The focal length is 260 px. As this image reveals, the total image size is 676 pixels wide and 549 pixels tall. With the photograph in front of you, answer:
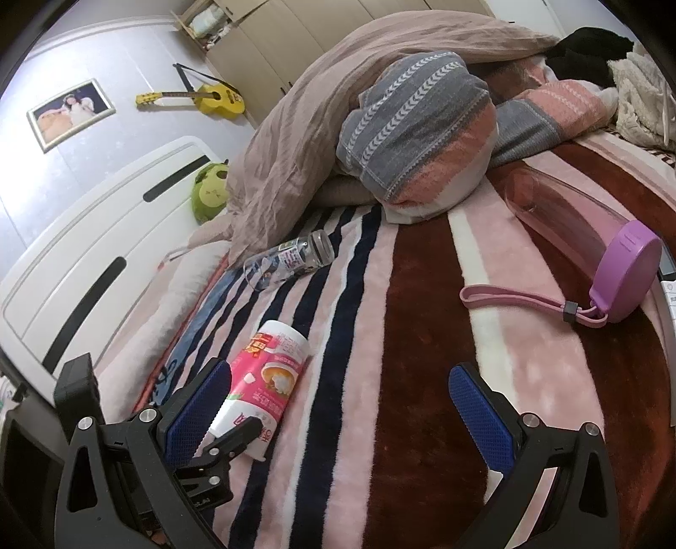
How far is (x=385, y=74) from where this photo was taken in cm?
29.3

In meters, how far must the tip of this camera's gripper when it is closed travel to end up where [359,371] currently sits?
0.088

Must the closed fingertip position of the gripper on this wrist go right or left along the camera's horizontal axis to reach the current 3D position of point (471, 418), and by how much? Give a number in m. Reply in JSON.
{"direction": "right", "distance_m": 0.052}

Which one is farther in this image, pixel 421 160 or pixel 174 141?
pixel 174 141

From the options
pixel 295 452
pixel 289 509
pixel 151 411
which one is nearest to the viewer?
pixel 151 411

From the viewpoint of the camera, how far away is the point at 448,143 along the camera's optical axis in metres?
0.252

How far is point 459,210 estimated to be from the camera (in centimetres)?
29.8

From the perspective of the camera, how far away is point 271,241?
0.545m

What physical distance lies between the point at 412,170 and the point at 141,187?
3.821 feet

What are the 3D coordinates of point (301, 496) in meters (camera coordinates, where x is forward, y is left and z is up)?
(0.152, 0.028, -0.161)

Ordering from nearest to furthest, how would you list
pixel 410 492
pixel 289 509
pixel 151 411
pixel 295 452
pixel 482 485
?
pixel 151 411
pixel 482 485
pixel 410 492
pixel 289 509
pixel 295 452

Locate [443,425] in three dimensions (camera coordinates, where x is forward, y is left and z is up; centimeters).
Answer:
(13.8, -6.7, -8.7)

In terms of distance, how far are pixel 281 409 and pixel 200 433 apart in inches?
5.92

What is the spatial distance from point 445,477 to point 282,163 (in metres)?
0.539

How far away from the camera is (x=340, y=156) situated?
39.9cm

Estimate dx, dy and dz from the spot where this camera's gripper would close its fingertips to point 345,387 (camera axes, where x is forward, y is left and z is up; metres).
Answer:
(0.076, -0.006, -0.046)

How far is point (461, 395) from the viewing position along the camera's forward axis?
0.095m

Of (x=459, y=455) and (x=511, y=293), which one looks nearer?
(x=459, y=455)

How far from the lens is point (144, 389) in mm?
381

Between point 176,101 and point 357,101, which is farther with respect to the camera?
point 176,101

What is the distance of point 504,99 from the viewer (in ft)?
1.060

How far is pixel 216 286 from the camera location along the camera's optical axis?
604 mm

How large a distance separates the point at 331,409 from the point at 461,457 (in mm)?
112

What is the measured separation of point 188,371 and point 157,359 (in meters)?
0.132

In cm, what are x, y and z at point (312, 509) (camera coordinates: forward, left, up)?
(14.0, 1.9, -16.3)

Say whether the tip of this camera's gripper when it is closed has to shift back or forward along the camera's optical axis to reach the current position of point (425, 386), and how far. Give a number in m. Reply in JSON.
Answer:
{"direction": "forward", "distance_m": 0.037}

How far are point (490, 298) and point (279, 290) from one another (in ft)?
1.048
